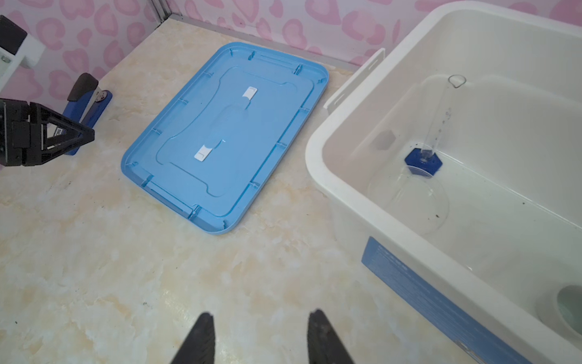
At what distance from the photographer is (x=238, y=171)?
41.0 centimetres

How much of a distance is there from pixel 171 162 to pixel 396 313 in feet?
1.208

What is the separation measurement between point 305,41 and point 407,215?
0.371 m

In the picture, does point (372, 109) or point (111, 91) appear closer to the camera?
point (372, 109)

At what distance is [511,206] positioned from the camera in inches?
14.09

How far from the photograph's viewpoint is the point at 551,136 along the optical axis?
29.8 cm

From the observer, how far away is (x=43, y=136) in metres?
0.285

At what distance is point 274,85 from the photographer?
488 millimetres

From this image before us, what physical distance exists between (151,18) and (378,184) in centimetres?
71.5

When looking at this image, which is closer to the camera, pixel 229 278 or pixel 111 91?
pixel 229 278

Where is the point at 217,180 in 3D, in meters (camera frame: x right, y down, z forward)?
(-0.114, -0.001, 0.407)

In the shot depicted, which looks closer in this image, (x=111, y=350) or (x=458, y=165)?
(x=111, y=350)

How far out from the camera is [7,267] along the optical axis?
37.2 centimetres

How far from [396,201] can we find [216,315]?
0.262 m

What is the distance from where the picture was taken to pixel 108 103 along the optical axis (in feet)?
1.709

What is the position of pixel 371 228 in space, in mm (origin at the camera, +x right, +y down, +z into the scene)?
(51, 28, 186)

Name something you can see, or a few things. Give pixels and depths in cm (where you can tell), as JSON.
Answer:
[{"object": "white bin", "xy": [313, 140], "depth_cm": 21.7}, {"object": "clear glass vessel", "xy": [415, 201]}, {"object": "small blue-based cylinder", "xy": [417, 159], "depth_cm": 38.9}]

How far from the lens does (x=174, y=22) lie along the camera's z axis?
25.00 inches
